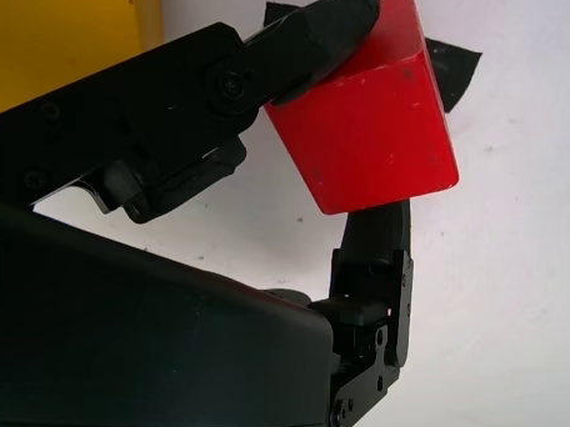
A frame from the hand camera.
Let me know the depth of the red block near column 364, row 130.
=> roughly 12.4 centimetres
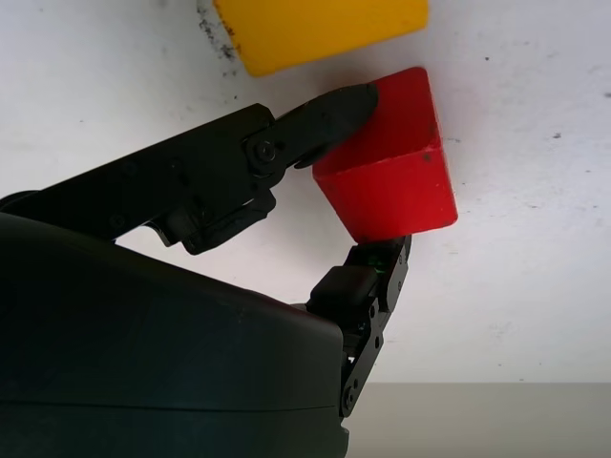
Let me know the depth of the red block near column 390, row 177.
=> roughly 12.4 centimetres
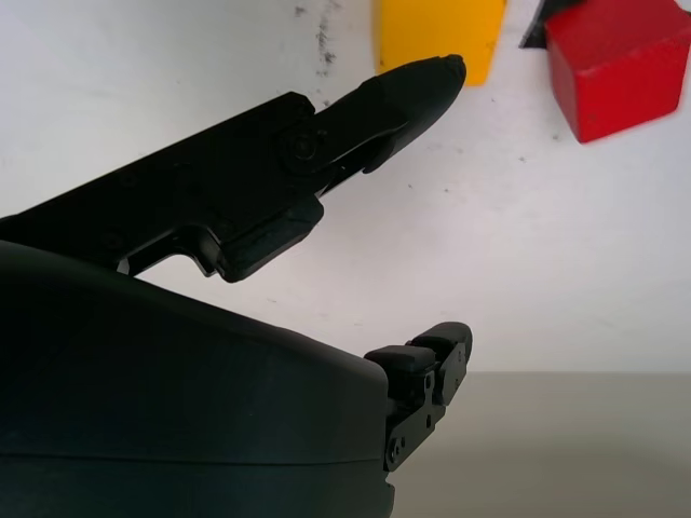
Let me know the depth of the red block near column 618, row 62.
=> roughly 18.1 centimetres
